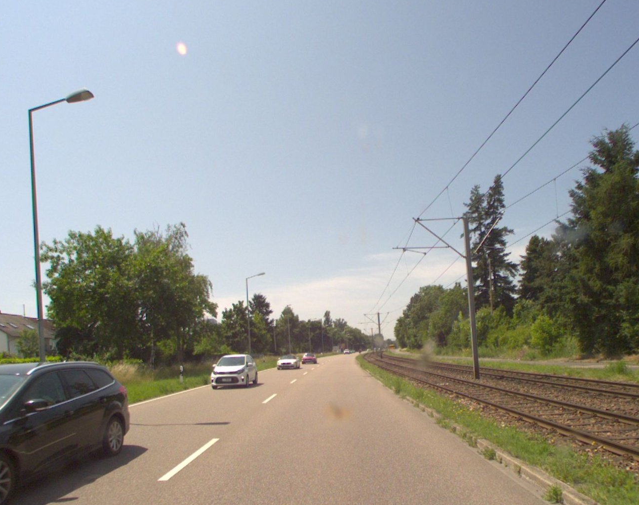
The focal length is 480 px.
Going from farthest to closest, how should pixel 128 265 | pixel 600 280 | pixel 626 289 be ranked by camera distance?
1. pixel 128 265
2. pixel 600 280
3. pixel 626 289

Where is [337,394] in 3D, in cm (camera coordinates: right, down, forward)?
(58, 472, 1569)

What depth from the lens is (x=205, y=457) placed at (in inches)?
256

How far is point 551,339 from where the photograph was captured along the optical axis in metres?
39.6

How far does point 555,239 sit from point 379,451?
65726 millimetres

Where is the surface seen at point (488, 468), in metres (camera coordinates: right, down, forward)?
(2.09, 2.61, 5.51)

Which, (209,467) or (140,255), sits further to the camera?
(140,255)

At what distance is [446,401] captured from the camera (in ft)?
38.5

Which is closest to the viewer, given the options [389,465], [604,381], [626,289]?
[389,465]

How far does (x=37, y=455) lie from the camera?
5.25 meters

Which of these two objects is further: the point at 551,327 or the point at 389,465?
the point at 551,327

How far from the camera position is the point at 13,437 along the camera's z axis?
5182 mm

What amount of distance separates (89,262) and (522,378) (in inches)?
1111

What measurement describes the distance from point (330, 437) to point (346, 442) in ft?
2.05

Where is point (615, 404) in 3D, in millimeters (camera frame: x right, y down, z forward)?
(6438, 3245, 9936)

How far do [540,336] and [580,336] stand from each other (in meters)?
6.67

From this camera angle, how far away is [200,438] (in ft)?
26.3

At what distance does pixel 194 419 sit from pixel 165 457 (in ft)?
13.2

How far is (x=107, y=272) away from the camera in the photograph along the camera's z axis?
3191 centimetres

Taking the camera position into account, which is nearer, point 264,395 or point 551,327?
point 264,395

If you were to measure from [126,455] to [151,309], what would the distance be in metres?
31.6

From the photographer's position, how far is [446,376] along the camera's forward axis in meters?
22.2

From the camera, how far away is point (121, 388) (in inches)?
297
